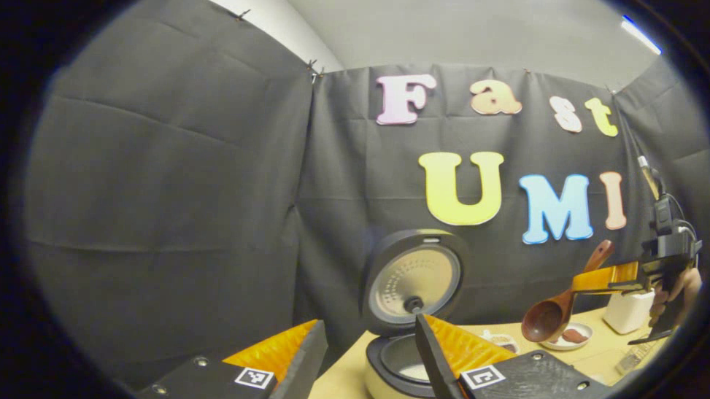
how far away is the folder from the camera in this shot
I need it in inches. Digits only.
No folder visible.

Camera distance of the spot at (240,214) in inches? Digits only.
29.4

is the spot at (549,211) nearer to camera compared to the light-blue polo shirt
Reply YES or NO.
Light-blue polo shirt not found.

Point to a wooden spoon.
(550,316)

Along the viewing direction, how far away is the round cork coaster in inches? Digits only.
Round cork coaster not found.

Check if the spot at (519,60) is closer to camera than the spot at (292,190). Reply YES or NO.
NO.

